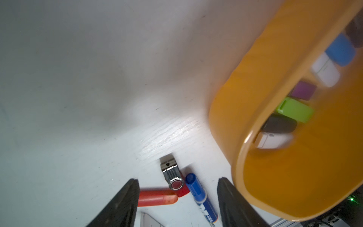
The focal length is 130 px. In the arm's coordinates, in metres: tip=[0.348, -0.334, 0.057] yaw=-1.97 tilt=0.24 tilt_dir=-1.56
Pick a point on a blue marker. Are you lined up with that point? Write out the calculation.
Blue marker: at (198, 193)
Where the gripper would land: (171, 146)
Gap right in the image ≈ 0.029 m
Gap up in the image ≈ -0.058 m
Image right, in the arm's axes = (cos(yaw), sin(yaw)) = (cos(-1.97), sin(-1.97)) = (-0.389, -0.921)
Image up, in the arm's axes = (-sin(yaw), cos(yaw)) = (0.921, -0.389)
Move = gap right × image right + gap up × image up = 0.029 × (-0.389, -0.921) + (-0.058) × (0.921, -0.389) = (-0.065, -0.004) m
Target = tip + move = (0.348, -0.334) + (-0.065, -0.004) = (0.283, -0.338) m
Distance to move = √((-0.065)² + (-0.004)²) = 0.065 m
Lined up (within 0.02 m)? 0.065 ≥ 0.02, so no
